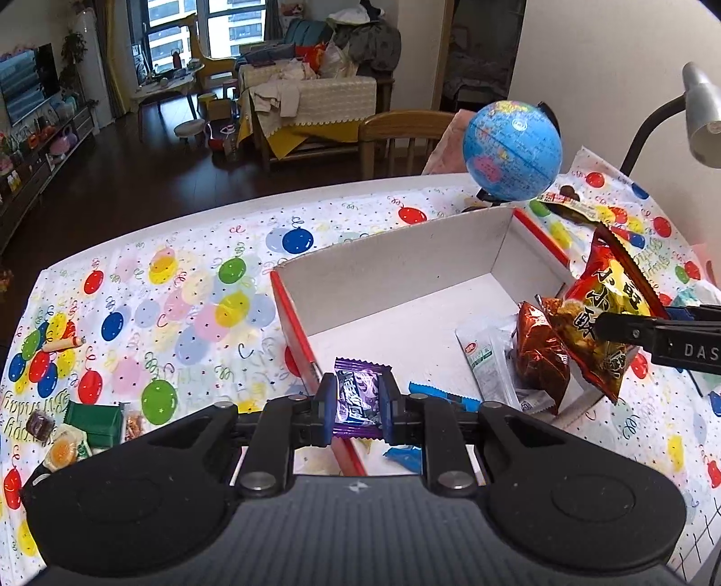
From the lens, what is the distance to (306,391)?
31.2 centimetres

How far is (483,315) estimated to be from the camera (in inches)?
15.02

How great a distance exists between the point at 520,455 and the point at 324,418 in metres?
0.060

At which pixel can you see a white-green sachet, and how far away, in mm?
(487, 365), 304 mm

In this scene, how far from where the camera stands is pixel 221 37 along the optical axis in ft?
10.375

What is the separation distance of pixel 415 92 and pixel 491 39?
7.510ft

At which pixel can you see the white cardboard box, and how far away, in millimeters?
[397,253], 323 millimeters

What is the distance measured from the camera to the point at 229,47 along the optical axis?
3313mm

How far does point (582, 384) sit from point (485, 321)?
0.140 metres

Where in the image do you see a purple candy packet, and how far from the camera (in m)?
[359, 397], 0.133 m

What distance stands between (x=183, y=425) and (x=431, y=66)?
226.7 centimetres

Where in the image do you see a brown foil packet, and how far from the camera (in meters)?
(539, 356), 0.281 meters

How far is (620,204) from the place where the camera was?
0.514 meters

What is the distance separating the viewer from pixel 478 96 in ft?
9.036

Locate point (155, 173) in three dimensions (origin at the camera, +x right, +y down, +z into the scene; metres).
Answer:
(-1.510, -0.950, 2.066)

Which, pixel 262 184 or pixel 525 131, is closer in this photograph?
pixel 525 131

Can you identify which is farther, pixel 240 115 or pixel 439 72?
pixel 240 115

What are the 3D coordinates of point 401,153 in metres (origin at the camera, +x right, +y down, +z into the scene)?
(0.295, -0.985, 2.096)

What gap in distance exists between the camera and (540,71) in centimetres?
77.9

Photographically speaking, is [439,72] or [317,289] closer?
[317,289]

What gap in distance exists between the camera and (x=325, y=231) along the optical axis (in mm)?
466
